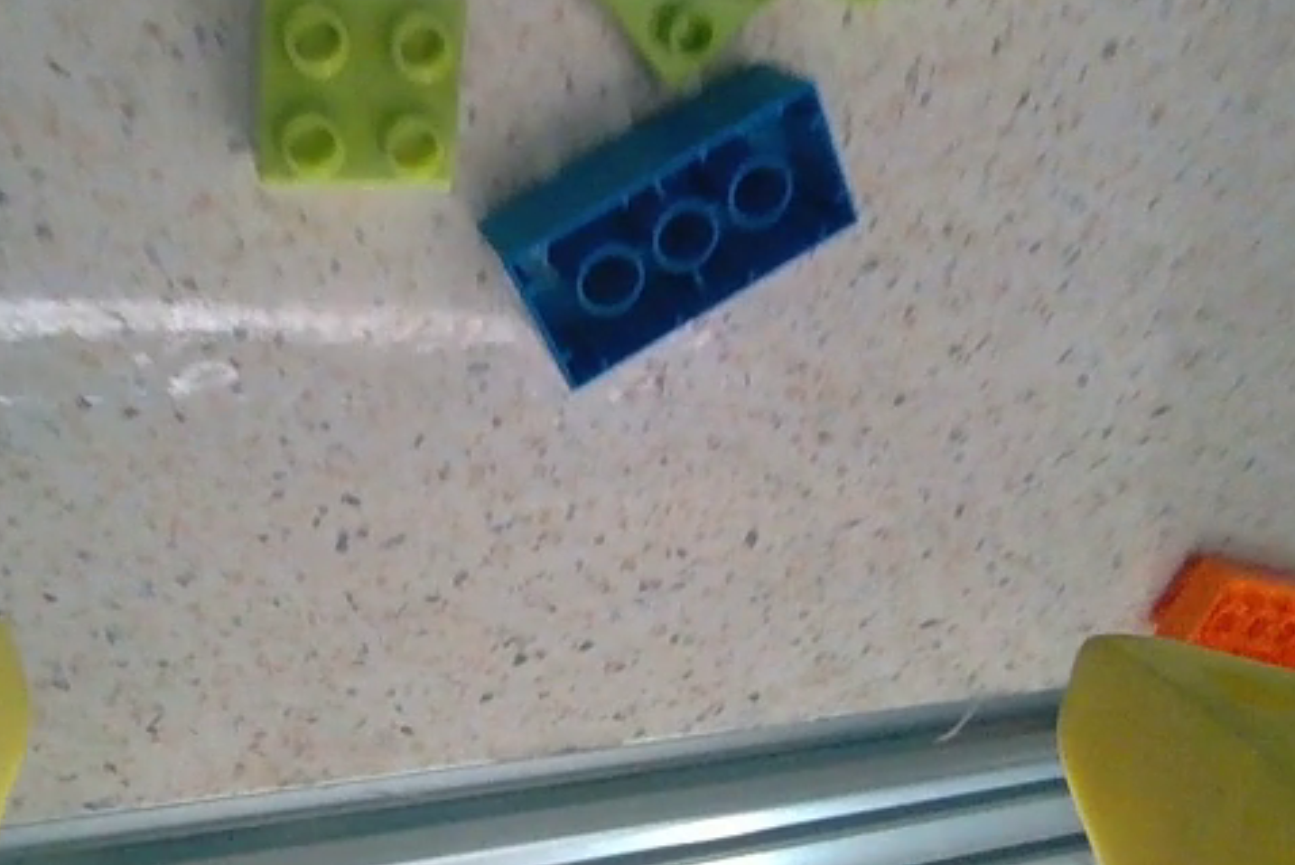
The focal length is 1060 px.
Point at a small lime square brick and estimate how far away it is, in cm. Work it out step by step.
Location: (358, 82)
Opposite edges: (255, 76), (458, 83)
Size in pixels = sqrt((458 - 255)**2 + (83 - 76)**2) = 203 px
Physical size ~ 3.2 cm
Depth = focal length * physical size / size in pixels = 1060 * 3.2 / 203 = 16.7 cm
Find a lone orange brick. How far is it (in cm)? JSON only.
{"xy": [1250, 611], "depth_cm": 31.5}
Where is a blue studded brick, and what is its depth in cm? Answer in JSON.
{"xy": [667, 223], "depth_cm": 19.8}
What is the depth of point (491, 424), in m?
0.221
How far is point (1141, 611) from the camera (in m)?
0.321
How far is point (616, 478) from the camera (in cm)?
23.6
